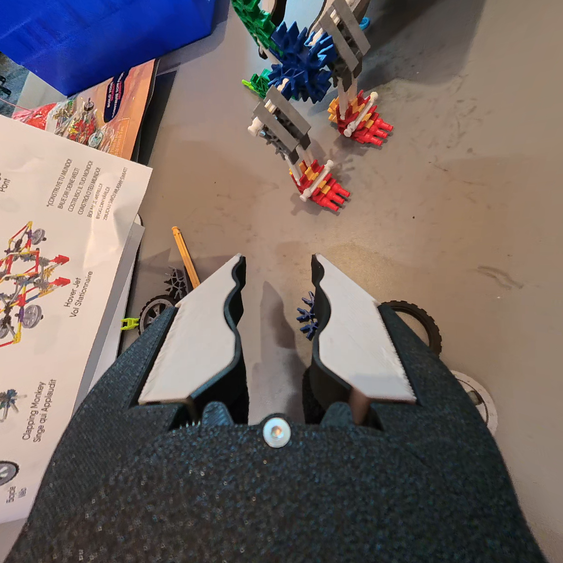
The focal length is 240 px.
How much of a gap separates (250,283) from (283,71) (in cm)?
13.3

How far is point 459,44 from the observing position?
17.5 centimetres

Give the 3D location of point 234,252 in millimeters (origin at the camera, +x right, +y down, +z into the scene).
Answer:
(-40, -24, 198)

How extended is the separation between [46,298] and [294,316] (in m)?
0.131

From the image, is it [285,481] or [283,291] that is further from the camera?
[283,291]

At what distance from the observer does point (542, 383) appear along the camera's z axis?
0.390ft

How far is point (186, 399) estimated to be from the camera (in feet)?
0.202

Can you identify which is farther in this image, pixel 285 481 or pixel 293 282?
pixel 293 282

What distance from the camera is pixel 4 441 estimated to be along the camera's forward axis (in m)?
0.095

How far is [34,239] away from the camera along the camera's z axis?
10.5 centimetres

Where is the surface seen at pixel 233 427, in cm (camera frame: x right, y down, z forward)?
(-1.1, 3.2, 5.2)

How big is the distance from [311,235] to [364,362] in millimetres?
123

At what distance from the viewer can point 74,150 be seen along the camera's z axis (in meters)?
0.116

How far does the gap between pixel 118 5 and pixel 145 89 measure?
0.089 metres

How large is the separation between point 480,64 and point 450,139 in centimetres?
6.1

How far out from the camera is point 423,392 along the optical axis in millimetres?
63

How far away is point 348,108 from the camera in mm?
166

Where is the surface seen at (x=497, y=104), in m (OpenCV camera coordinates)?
(0.143, -0.117, 0.156)

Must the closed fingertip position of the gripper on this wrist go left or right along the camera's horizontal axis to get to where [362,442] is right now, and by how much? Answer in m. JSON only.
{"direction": "right", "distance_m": 0.017}

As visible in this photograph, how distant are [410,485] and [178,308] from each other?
8.5 centimetres

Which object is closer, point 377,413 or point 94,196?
point 377,413

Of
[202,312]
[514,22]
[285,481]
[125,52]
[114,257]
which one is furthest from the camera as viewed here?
[125,52]

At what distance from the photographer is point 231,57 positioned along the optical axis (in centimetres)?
25.7

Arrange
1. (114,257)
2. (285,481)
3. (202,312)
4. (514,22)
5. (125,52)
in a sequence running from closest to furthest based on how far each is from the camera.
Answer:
(285,481) → (202,312) → (114,257) → (514,22) → (125,52)

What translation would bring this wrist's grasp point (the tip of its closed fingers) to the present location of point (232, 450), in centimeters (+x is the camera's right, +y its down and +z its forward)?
(-1.0, 5.0, -10.3)

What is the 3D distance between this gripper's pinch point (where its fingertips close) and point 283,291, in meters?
0.033

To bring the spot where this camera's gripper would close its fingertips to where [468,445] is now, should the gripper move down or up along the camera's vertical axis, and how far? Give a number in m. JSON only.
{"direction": "down", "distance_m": 0.052}
